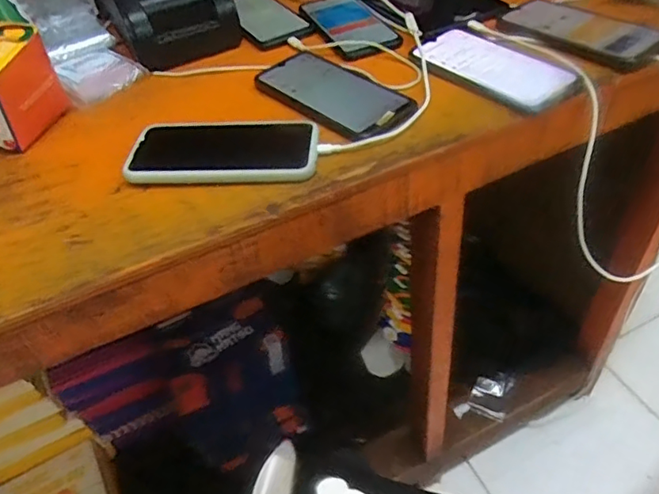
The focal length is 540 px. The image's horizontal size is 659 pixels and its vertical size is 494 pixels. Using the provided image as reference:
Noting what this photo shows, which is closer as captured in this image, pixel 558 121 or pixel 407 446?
pixel 558 121

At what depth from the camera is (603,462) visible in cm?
112.1

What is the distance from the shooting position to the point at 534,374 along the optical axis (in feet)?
3.849

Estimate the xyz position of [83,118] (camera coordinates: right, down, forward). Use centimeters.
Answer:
(-26.7, -14.0, 58.9)

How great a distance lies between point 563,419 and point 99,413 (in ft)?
3.068

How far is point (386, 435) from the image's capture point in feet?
3.422

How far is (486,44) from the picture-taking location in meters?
0.597

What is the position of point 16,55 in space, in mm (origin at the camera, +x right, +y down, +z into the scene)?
(-294, -180, 509)

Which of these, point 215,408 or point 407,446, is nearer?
point 215,408

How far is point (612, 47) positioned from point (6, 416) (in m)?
1.007

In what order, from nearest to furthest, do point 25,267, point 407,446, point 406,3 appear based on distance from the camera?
1. point 25,267
2. point 406,3
3. point 407,446

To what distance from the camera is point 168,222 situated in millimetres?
453

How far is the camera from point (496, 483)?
1133 millimetres

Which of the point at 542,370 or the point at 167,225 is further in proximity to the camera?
the point at 542,370

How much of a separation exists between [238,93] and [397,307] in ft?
1.856

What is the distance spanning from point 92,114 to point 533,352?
1.005m

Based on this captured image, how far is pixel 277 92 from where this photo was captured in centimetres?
57.2

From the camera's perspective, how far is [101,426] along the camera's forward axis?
39.87 inches

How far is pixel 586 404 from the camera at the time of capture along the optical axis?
3.811 feet

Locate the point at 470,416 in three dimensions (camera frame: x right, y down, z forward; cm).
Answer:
(27.4, 33.0, 105.3)

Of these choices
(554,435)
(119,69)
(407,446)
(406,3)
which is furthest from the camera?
(554,435)

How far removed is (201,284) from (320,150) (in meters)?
0.161

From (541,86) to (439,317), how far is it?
0.972 feet
